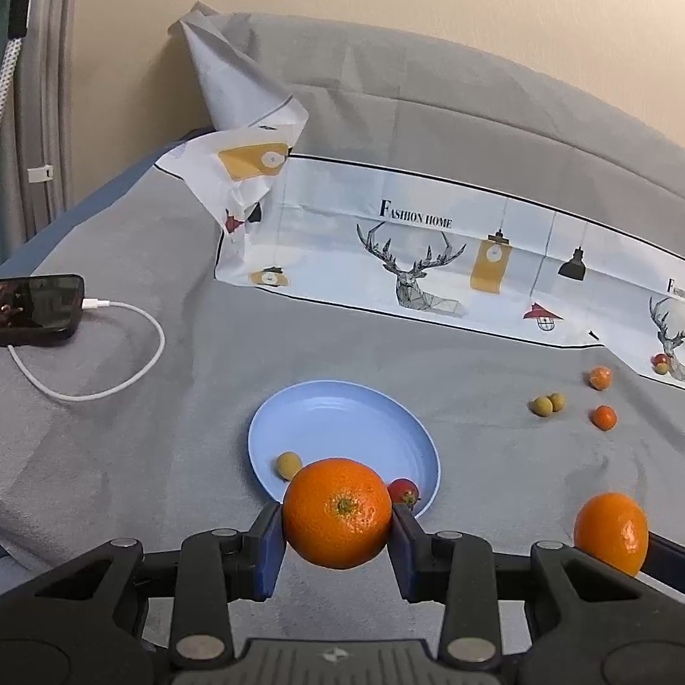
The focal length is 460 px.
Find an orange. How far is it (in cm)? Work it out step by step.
Location: (338, 512)
Edges: (336, 458), (336, 569)
Span in the image = 569 − 458 = 111 px
Real span ≈ 3.3 cm
Distance from the camera = focal length × real span ÷ span in the image = 460 × 3.3 ÷ 111 = 13.7 cm
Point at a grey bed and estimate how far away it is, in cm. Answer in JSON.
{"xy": [105, 434], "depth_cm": 32.2}
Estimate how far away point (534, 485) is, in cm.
49.9
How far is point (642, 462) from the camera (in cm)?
56.1
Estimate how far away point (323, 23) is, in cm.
56.0
